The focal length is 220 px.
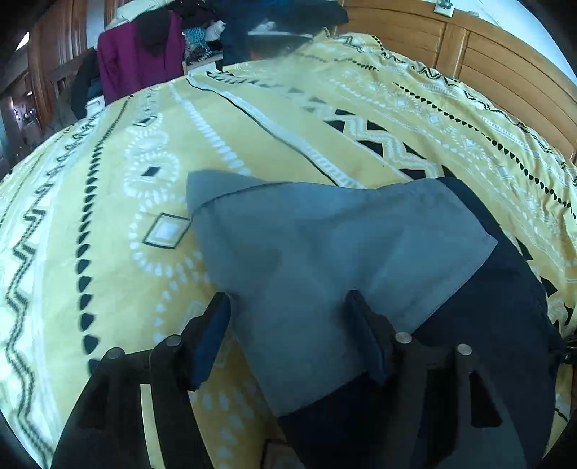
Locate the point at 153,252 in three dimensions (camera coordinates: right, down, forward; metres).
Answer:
(-0.108, 0.007, 0.159)

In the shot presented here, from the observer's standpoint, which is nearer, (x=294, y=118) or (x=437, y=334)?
(x=437, y=334)

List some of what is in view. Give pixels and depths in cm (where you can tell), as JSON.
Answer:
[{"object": "small navy garment", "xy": [487, 336]}, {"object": "wooden headboard", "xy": [487, 58]}, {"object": "yellow patterned bedspread", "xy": [108, 217], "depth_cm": 17.8}, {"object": "grey panel", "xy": [325, 245], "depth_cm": 13.7}]

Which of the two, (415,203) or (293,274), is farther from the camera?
(415,203)

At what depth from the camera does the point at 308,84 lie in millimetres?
457

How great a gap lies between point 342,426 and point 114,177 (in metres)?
0.333

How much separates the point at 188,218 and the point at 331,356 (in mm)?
160

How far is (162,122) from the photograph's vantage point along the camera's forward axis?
0.313 metres

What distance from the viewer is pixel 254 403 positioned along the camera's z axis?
10.2 centimetres

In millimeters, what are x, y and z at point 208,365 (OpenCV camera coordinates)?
(-31, 49, 77)

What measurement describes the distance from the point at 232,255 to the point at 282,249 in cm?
3.1

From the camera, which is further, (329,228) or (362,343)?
(329,228)

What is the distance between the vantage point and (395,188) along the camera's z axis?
0.605 feet

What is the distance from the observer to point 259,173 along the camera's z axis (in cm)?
22.5

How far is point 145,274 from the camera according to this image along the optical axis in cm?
14.6

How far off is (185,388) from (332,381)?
65mm

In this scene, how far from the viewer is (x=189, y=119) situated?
0.315 m

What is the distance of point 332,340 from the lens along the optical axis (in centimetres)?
10.0
